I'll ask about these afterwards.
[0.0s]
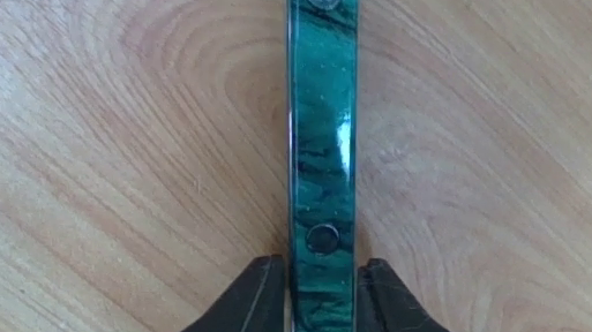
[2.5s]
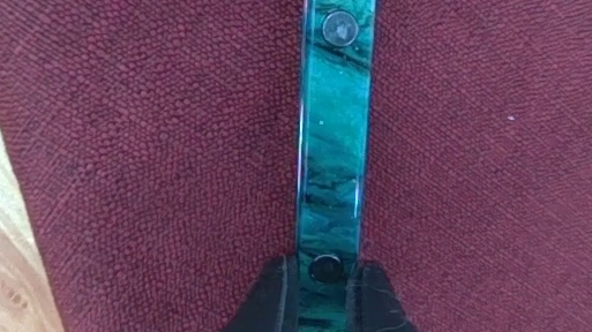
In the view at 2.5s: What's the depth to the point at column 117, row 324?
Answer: Around 5.9 inches.
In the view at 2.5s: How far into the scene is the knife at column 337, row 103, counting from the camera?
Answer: It's roughly 5.3 inches from the lens.
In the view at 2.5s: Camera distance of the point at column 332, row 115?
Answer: It's 5.3 inches away.
